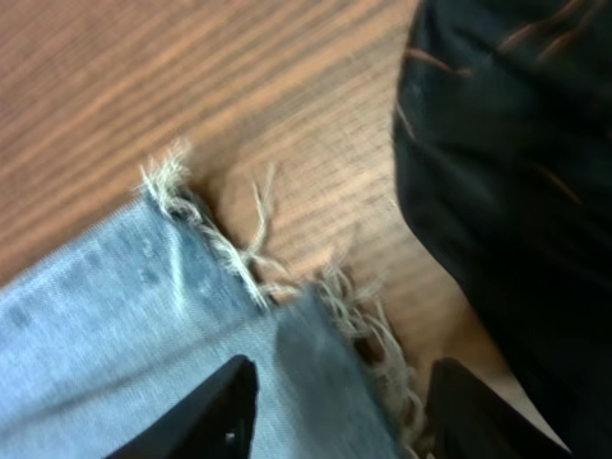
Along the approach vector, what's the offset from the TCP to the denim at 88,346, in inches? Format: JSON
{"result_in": 1.3}
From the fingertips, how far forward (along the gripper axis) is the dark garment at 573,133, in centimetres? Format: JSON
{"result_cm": 1.5}
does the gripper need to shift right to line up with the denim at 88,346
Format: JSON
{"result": false}
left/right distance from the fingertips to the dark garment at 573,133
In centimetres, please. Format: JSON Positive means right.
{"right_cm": 4.8}
